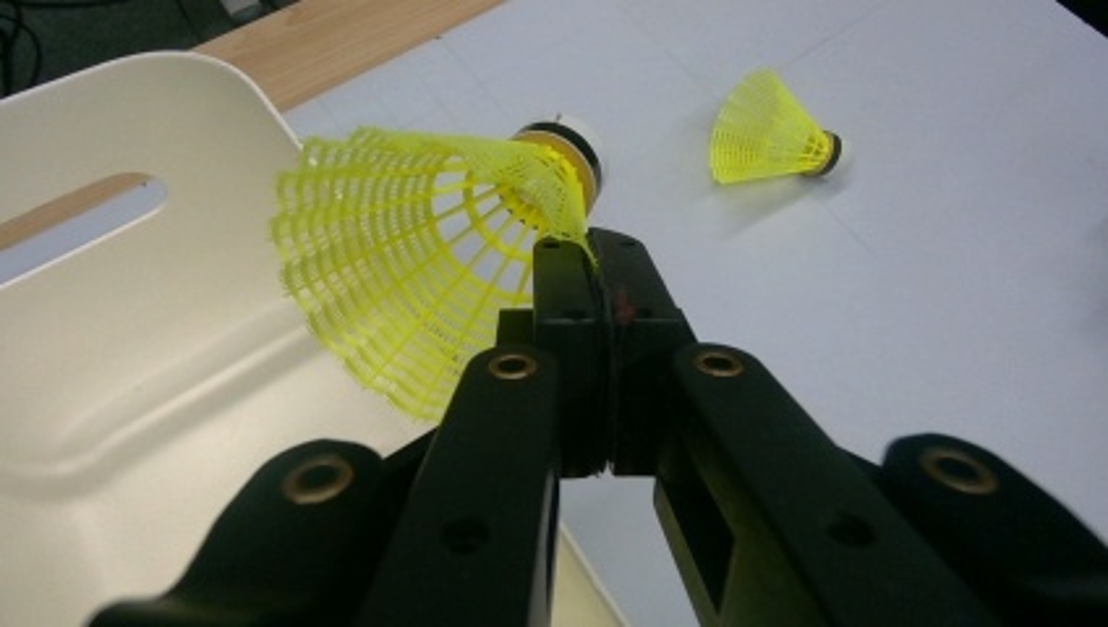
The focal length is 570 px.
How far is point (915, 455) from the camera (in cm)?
6.3
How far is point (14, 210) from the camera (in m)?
0.19
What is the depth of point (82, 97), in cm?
17.5
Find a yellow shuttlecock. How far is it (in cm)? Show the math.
Pixel: (772, 142)
Edges: (768, 70), (777, 174)
Span in the image = sqrt((777 - 768)^2 + (174 - 70)^2) = 104 px
True span: about 6.0 cm
Depth = focal length * true span / span in the image = 570 * 6.0 / 104 = 32.9 cm
